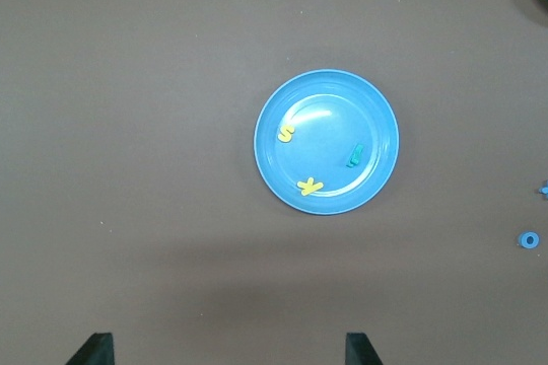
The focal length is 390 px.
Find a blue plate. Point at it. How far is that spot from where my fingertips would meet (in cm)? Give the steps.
Where the fingertips would meet: pixel (231, 341), depth ≈ 16.4 cm
Blue plate: pixel (330, 94), depth ≈ 54.4 cm
Forward = object depth − fingertip depth = 54.4 − 16.4 = 38.0 cm
Right of the fingertips ≈ 11.3 cm
Down from the fingertips ≈ -19.8 cm
Total distance = √(forward² + right² + down²) = √(38.0² + 11.3² + (-19.8)²) = 44.3 cm
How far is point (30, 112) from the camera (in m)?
0.562
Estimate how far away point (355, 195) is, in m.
0.552
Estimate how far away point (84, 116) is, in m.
0.561
